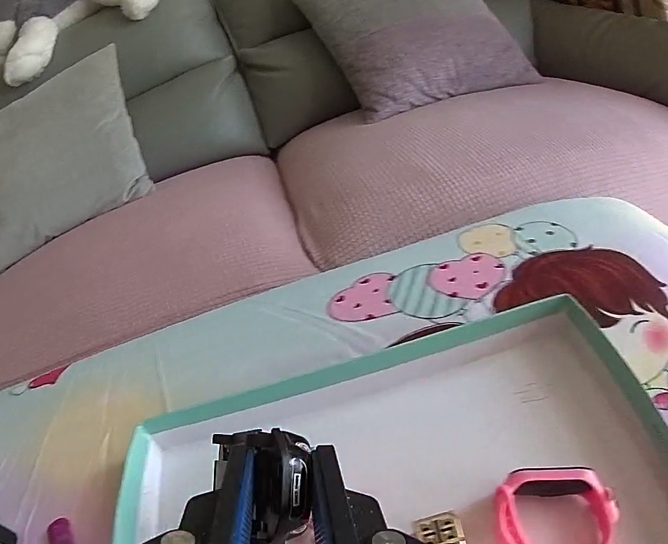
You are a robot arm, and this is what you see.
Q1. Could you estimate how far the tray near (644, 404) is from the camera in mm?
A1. About 179 mm from the camera.

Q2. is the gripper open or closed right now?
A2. it's closed around a black object.

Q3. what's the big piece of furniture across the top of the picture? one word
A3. sofa

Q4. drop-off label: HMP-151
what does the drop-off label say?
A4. the drop-off label says HMP-151.

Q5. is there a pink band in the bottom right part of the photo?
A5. yes, there is

